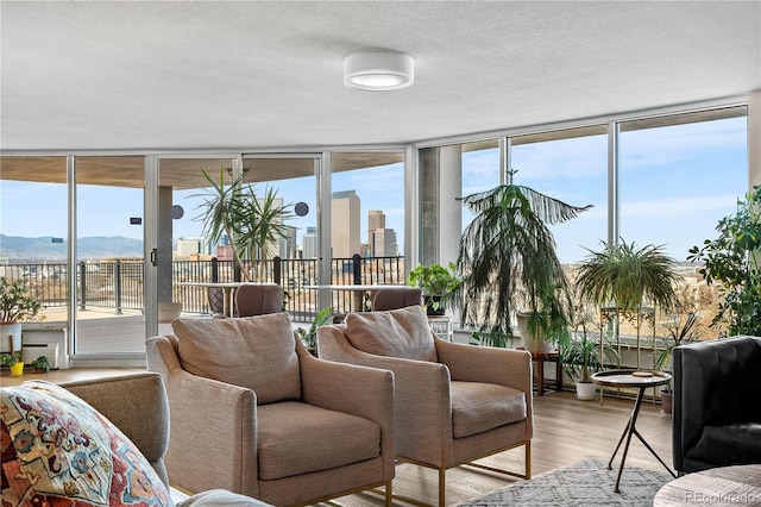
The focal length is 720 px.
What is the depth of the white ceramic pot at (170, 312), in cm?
800.8
